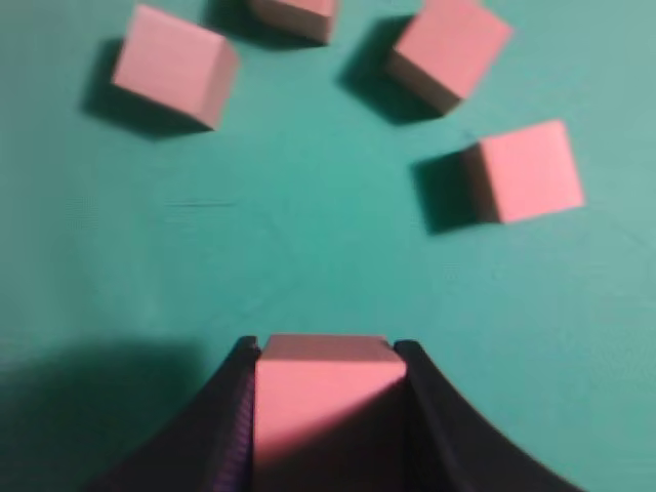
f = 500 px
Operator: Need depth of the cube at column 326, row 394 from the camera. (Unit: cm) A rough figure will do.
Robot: About 9 cm from the camera.
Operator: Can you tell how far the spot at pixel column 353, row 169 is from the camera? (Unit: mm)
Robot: Depth: 206 mm.
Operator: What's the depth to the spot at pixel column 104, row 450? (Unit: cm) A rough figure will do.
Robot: Looks like 21 cm.
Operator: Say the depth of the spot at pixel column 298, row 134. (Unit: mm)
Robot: Estimated at 205 mm.
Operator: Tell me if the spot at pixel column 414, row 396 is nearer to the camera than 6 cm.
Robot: no
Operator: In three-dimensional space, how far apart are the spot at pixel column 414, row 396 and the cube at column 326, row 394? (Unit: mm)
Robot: The distance is about 16 mm.
